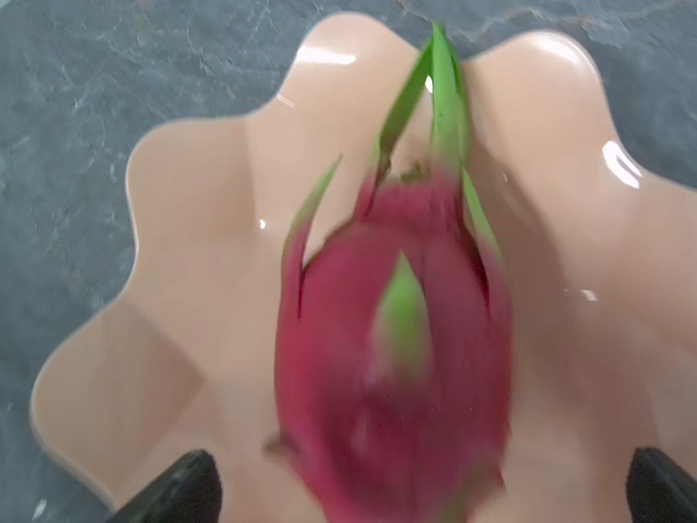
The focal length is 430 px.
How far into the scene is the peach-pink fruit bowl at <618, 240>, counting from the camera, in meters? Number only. 0.160
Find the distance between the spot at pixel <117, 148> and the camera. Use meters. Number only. 0.296
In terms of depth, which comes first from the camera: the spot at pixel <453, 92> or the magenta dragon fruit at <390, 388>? magenta dragon fruit at <390, 388>
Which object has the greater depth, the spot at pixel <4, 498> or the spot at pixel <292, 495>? spot at pixel <4, 498>
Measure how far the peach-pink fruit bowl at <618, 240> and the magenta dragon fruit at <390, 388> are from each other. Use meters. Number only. 0.112
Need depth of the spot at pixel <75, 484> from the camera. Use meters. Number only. 0.245
